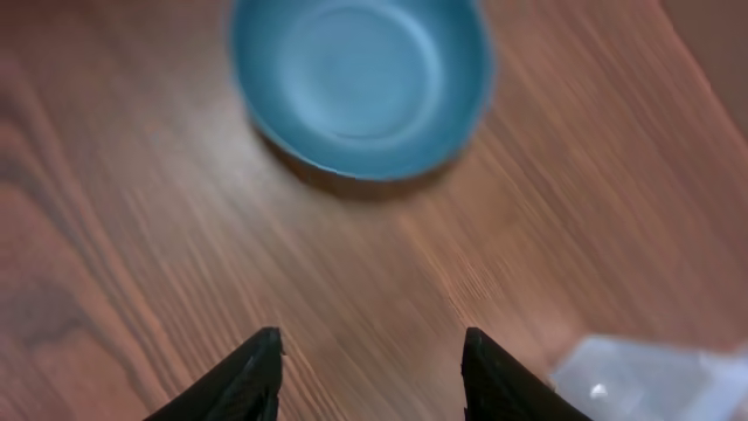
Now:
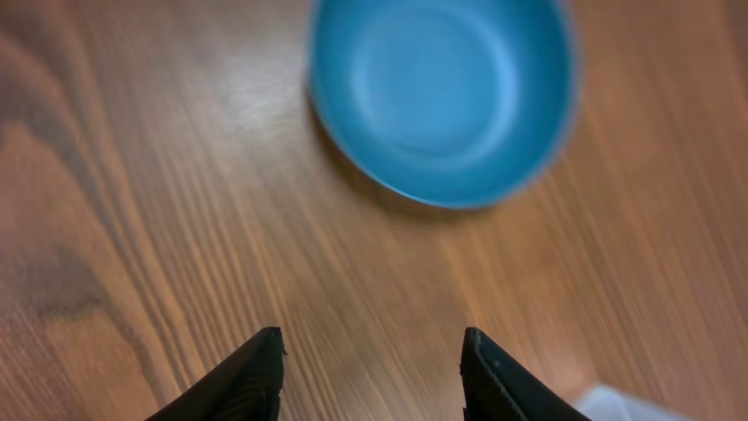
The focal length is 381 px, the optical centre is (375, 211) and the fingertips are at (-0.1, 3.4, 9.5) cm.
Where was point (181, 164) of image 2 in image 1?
[140, 185]
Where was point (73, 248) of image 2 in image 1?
[50, 277]
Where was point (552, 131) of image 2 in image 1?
[476, 89]
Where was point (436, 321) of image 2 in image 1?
[407, 295]
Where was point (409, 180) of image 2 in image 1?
[355, 162]
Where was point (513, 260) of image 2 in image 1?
[474, 224]
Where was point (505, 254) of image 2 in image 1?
[464, 219]
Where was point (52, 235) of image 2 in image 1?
[29, 269]
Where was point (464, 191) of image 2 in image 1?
[408, 160]
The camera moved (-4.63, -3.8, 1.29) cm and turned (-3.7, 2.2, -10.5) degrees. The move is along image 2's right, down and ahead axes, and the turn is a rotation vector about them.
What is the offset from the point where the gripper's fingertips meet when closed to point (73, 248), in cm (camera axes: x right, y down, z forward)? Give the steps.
Match in image 1: (50, 277)
Lens distortion: small
Without the rotation = (50, 277) rotated by (3.7, -2.2, 10.5) degrees = (21, 191)
Parallax in y = 191 - 248 = -57 px
Pixels from centre = 191 - 211 = -20 px
Depth = (focal length * move down - pixels from centre * move ahead) / parallax = (381 * (-3.8) - (-20) * 1.29) / (-57) = (-1447.8 - (-25.8)) / (-57) = -1422 / (-57) = 24.9 cm
Right of the camera ≈ -20.1 cm
Down from the camera ≈ 2.5 cm
From the fingertips = (right, down, depth) - fingertips = (-20.1, 2.5, 24.9) - (-0.1, 3.4, 9.5) = (-20.0, -0.9, 15.4) cm
Would the fingertips close on that exact spot? no
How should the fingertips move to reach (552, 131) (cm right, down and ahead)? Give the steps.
Match in image 1: (476, 89)
Lens distortion: small
Without the rotation = (476, 89) rotated by (3.7, -2.2, 10.5) degrees = (485, 82)
Parallax in x = 485 - 552 = -67 px
Pixels from centre = 485 - 375 = 110 px
Depth = (focal length * move right - pixels from centre * move ahead) / parallax = (381 * (-4.63) - 110 * 1.29) / (-67) = (-1764.03 - 141.9) / (-67) = -1905.93 / (-67) = 28.4 cm
Right of the camera = (x - centre x) * depth / focal length = (552 - 375) * 28.4 / 381 = 13.2 cm
Down from the camera = (y - centre y) * depth / focal length = (131 - 211) * 28.4 / 381 = -6.0 cm
From the fingertips = (right, down, depth) - fingertips = (13.2, -6.0, 28.4) - (-0.1, 3.4, 9.5) = (13.3, -9.4, 18.9) cm
Would the fingertips close on that exact spot? no
